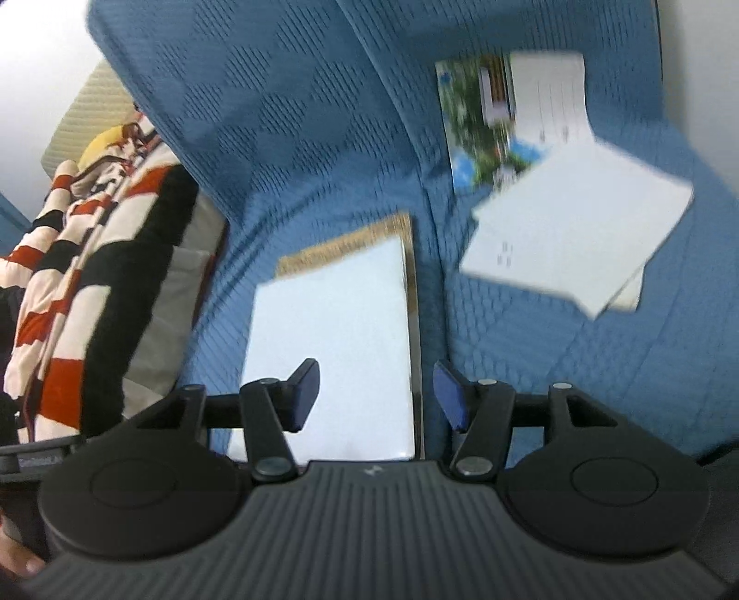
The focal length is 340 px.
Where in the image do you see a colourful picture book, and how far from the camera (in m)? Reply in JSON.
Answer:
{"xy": [476, 120], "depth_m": 0.348}

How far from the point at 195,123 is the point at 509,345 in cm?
48.6

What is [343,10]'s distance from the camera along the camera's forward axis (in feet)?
0.820

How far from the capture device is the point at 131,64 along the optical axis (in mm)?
316

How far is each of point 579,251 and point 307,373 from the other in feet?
0.803

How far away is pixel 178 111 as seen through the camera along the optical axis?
0.383 m

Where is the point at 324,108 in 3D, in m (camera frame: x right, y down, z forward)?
(-0.066, -0.225, 0.379)

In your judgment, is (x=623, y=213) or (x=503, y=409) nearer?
(x=503, y=409)

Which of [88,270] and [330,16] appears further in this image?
[88,270]

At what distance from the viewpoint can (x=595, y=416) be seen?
71 millimetres

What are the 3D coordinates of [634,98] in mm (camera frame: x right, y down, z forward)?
(310, -230, 275)

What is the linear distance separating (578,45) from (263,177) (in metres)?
0.469

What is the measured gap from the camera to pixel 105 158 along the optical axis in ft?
3.069

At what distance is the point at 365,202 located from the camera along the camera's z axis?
420 mm

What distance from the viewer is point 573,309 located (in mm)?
234

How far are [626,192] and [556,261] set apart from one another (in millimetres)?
115

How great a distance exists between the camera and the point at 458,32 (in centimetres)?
26.8

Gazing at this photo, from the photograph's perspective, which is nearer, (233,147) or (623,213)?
(623,213)
